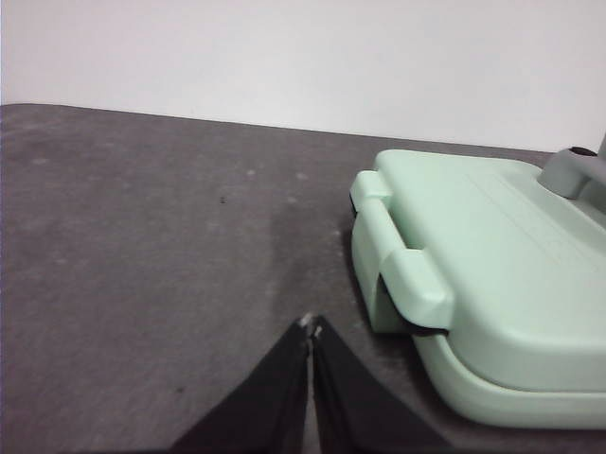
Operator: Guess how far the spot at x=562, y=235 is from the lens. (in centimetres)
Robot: About 28.3 centimetres.
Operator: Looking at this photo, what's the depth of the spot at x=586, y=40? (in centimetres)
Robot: About 68.4 centimetres.
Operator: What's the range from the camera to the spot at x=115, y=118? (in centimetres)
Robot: About 63.5 centimetres.
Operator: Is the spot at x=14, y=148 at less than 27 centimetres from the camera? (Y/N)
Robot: N.
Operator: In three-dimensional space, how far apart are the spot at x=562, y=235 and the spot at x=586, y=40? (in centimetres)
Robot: About 57.3 centimetres.
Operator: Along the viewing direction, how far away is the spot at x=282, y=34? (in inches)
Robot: About 24.9 inches.
